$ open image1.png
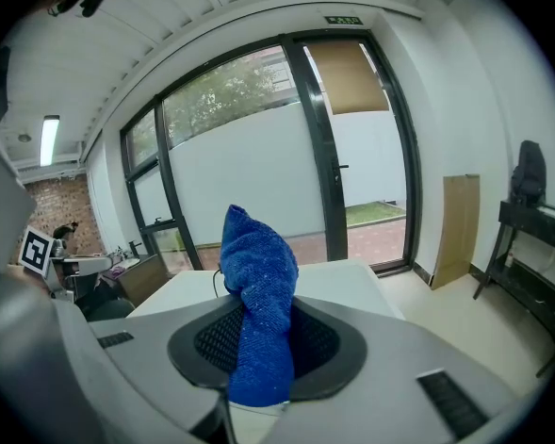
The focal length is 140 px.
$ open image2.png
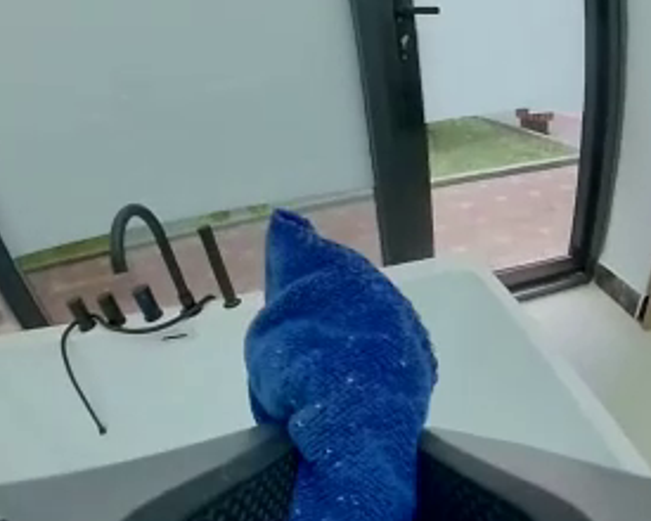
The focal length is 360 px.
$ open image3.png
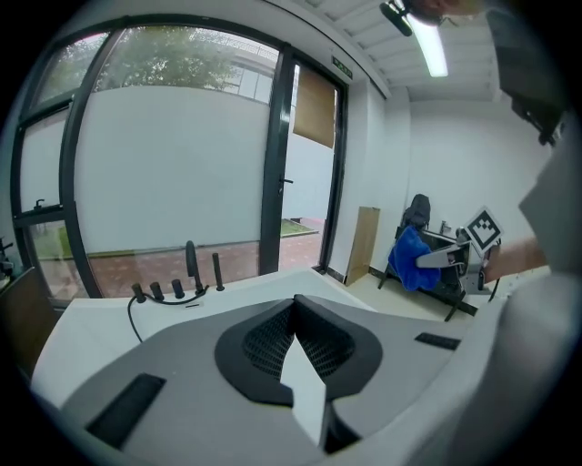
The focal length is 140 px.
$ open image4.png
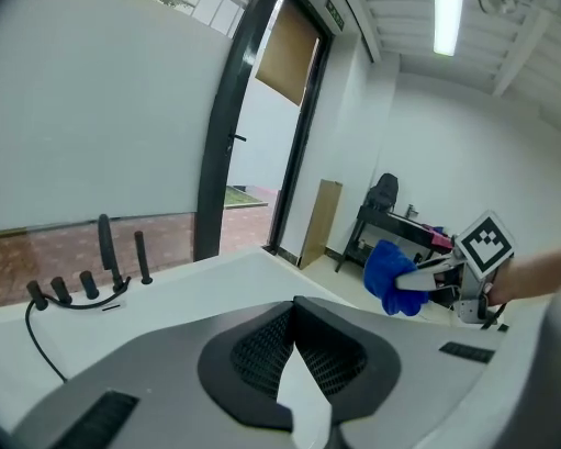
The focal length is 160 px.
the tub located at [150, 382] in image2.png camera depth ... 0.81 m
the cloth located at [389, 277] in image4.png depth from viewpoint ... 0.24 m
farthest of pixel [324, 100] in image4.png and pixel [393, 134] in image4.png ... Pixel [393, 134] in image4.png
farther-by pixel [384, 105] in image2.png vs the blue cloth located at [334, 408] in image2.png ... 0.96 m
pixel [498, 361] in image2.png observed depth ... 0.63 m
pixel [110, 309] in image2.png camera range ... 0.80 m
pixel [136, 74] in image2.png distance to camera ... 0.99 m
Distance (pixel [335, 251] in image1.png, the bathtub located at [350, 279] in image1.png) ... 0.54 m
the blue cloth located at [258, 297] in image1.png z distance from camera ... 0.09 m
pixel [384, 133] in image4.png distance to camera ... 1.63 m
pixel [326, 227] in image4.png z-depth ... 1.98 m
